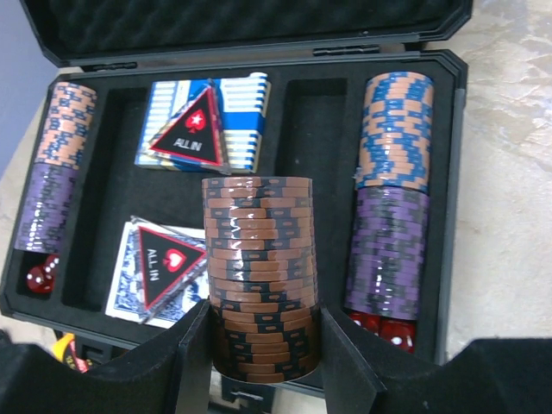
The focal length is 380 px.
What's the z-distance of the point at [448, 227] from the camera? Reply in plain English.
About 0.202 m from the camera.
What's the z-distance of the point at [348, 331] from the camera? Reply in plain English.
About 0.098 m from the camera.
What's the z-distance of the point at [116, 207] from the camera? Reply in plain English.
About 0.300 m from the camera.
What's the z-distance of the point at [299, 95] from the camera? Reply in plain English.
About 0.265 m from the camera.
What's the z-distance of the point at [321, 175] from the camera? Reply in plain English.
About 0.252 m from the camera.
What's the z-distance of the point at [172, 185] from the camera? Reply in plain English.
About 0.263 m from the camera.
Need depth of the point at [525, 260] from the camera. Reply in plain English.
Estimated at 0.232 m.
